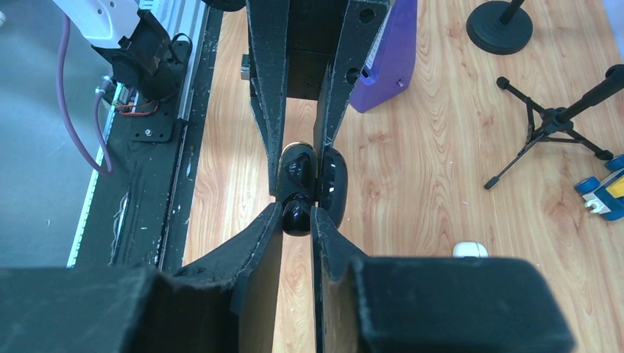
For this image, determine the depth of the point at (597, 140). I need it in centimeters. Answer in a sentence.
The point at (597, 140) appears at a camera distance of 49.4 cm.
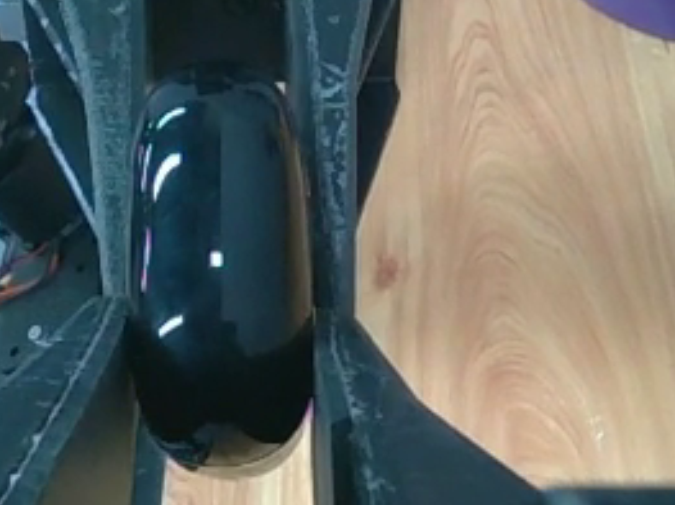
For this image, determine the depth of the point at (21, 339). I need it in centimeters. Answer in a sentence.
The point at (21, 339) appears at a camera distance of 59.0 cm.
